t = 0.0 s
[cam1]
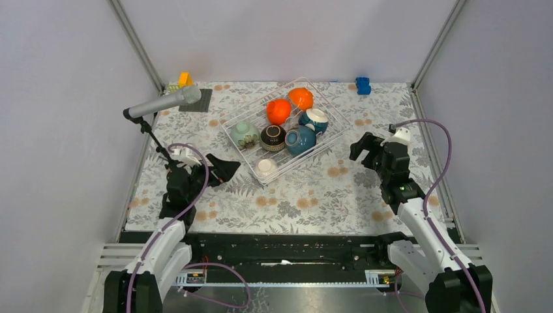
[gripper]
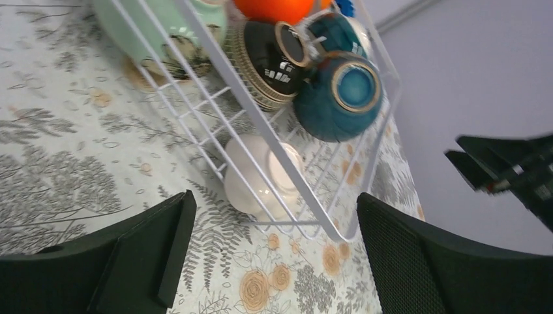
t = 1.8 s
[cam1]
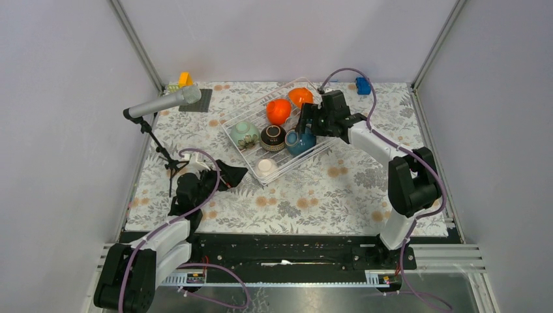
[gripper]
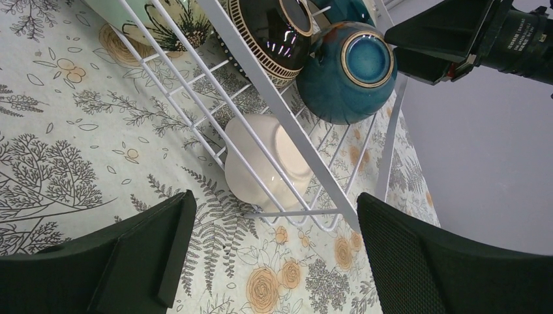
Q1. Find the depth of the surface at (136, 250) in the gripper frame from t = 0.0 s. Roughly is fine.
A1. 88mm

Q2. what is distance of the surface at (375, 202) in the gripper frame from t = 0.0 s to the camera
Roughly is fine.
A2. 123mm

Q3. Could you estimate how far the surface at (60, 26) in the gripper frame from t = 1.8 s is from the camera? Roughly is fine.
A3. 193mm

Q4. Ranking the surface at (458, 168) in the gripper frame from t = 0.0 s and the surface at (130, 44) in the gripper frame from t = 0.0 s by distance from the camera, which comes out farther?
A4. the surface at (458, 168) in the gripper frame from t = 0.0 s

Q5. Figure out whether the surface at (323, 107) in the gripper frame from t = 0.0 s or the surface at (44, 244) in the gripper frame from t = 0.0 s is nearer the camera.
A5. the surface at (44, 244) in the gripper frame from t = 0.0 s

